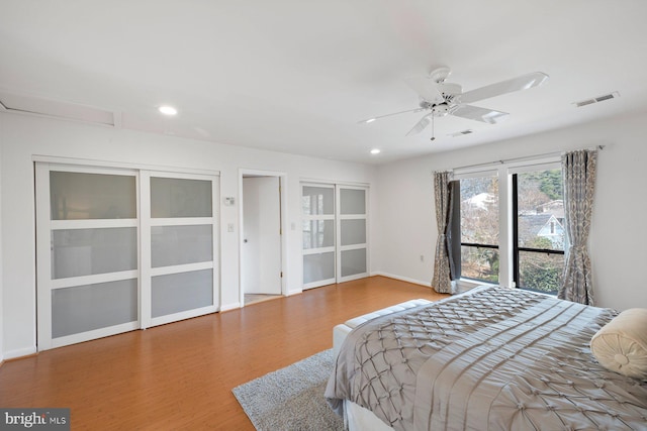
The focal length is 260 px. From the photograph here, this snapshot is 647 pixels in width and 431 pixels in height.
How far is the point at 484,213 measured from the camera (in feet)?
14.4

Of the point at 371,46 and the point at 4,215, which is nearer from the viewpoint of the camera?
the point at 371,46

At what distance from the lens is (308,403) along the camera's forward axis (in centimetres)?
198

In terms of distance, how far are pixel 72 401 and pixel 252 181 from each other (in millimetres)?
3512

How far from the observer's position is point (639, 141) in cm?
294

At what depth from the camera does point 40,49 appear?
1688mm

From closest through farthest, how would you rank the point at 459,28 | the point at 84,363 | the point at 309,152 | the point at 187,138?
the point at 459,28 → the point at 84,363 → the point at 187,138 → the point at 309,152

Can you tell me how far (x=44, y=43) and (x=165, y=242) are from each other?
7.84 feet

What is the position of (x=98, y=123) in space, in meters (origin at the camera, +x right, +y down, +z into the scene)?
(-2.53, -1.04, 2.96)

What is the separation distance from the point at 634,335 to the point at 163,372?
328 centimetres

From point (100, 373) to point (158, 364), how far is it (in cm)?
45

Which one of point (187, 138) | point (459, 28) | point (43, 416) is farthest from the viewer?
point (187, 138)

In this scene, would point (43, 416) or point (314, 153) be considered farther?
point (314, 153)

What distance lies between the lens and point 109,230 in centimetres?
316

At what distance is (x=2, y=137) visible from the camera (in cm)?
258

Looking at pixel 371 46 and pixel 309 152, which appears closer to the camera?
pixel 371 46

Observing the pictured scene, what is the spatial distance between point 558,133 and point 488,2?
10.1 feet

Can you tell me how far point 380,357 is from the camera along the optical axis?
153 centimetres

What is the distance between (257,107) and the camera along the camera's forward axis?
264cm

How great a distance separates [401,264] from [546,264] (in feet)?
7.81

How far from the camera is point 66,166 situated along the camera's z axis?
293 cm

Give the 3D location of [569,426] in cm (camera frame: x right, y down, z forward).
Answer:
(90, 77, 96)

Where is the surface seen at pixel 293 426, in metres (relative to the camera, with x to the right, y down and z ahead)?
(-0.20, 1.42, 1.77)
